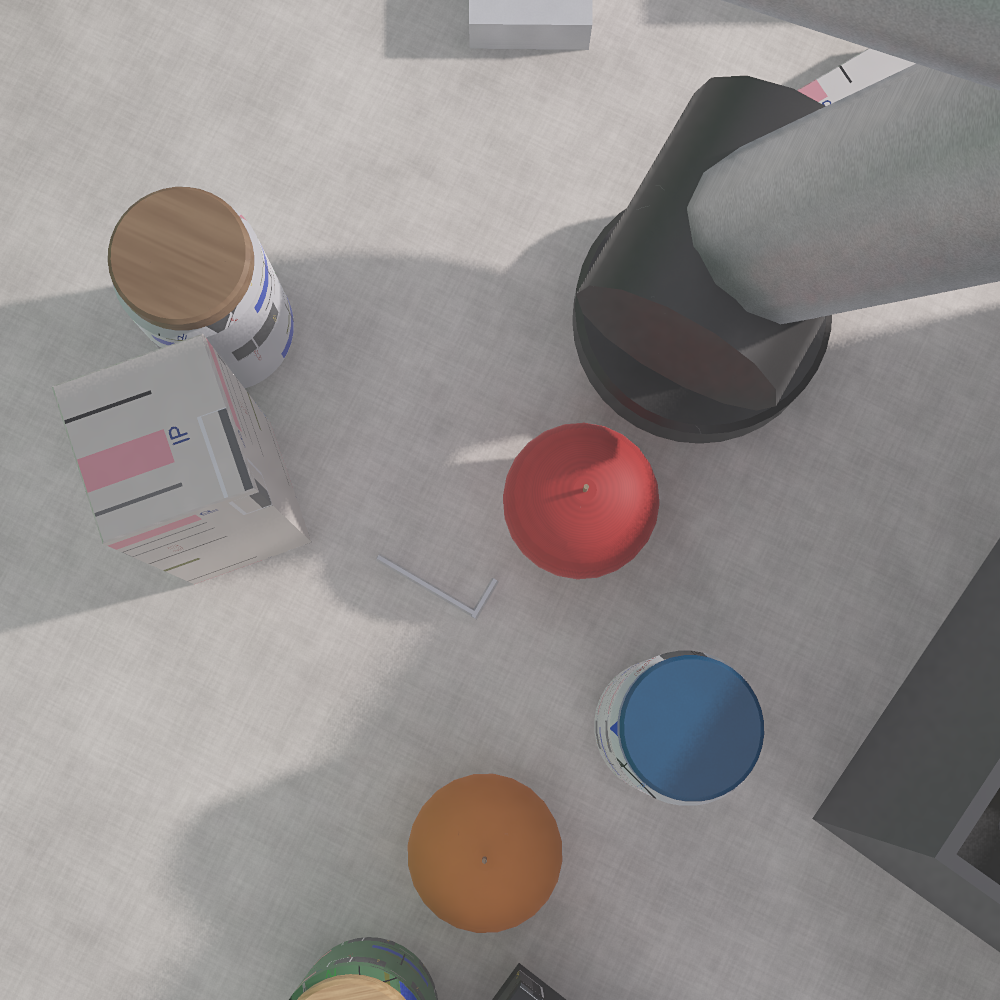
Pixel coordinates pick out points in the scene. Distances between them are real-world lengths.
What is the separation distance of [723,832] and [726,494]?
18.3cm

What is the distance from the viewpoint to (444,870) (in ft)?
2.325

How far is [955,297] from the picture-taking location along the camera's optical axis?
32.39 inches

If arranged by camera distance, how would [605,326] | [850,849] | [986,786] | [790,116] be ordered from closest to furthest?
[986,786] < [790,116] < [605,326] < [850,849]

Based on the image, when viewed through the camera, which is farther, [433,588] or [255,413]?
[433,588]

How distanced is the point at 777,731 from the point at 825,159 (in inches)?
14.23

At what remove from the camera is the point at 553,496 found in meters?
0.731

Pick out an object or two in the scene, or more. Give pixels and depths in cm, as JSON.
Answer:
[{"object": "hex key", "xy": [440, 592], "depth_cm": 79.3}]

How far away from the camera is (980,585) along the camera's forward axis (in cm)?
77.3

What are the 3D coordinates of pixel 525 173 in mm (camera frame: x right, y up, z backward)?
(15, 187, -833)

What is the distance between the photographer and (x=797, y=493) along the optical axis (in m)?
0.806

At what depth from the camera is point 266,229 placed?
0.827m

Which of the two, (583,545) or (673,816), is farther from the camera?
(673,816)

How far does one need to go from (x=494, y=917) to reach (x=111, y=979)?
0.704ft

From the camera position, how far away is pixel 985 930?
2.316ft

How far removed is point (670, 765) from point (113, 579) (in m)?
0.332

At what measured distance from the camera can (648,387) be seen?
779mm

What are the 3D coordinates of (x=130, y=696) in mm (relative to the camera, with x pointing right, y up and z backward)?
(-200, -106, -788)
